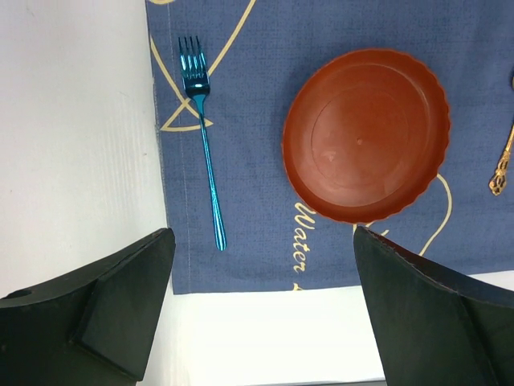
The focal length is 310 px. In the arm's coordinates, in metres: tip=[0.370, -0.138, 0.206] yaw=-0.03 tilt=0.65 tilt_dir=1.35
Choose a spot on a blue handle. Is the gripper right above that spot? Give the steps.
Blue handle: pixel (220, 236)
Spot straight below the gripper: (241, 172)
Gap right in the image ~ -0.024 m
Gap up in the image ~ -0.070 m
Image right, in the arm's axes = (cos(yaw), sin(yaw)) = (cos(-0.03), sin(-0.03)) = (1.000, -0.030)
Image up, in the arm's axes = (-sin(yaw), cos(yaw)) = (0.030, 1.000)
Move = gap right * image right + gap up * image up = -0.024 * (1.000, -0.030) + (-0.070) * (0.030, 1.000) = (-0.026, -0.069) m
Goal = tip + move = (0.370, -0.138) + (-0.026, -0.069) = (0.344, -0.207) m
Distance to move = sqrt((-0.026)**2 + (-0.069)**2) = 0.074 m
Lined up (within 0.02 m)? 0.074 >= 0.02, so no
